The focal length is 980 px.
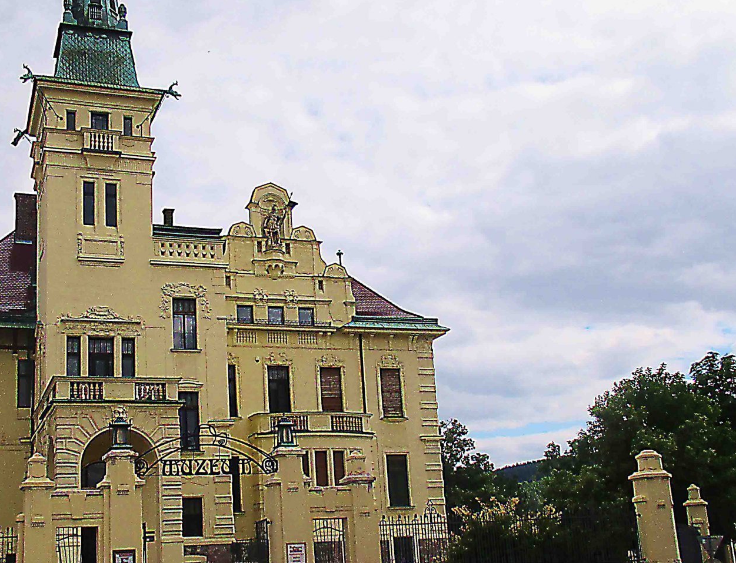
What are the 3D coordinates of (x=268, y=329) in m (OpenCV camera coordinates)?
(-4.26, 2.06, 41.55)

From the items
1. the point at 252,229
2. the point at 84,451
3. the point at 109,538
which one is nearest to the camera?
the point at 109,538

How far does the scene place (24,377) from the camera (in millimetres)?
38246

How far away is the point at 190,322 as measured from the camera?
38649 millimetres

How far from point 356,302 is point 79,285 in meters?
13.5

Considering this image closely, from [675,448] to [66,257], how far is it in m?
24.0

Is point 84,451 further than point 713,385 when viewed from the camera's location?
No

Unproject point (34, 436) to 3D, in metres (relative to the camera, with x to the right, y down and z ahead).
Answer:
(-12.85, 5.96, 36.72)

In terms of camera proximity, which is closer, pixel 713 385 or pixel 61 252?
pixel 61 252

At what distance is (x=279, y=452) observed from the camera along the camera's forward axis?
20.2 metres

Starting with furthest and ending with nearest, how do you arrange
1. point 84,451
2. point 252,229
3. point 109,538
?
point 252,229
point 84,451
point 109,538

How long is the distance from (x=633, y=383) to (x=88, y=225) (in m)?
23.5

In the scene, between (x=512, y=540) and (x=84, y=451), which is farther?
(x=84, y=451)

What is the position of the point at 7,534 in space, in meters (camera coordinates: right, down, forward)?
(-8.59, 6.04, 22.60)

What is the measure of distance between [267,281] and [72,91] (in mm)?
11202

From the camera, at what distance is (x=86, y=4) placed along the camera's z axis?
40.3m

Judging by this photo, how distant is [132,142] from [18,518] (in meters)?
22.7

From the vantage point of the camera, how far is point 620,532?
20.1m

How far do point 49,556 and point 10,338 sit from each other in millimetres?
21895

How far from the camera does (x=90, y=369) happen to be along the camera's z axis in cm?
3590

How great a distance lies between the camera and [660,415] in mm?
39568

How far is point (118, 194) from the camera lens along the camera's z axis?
38.1 meters

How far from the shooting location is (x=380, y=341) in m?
43.8
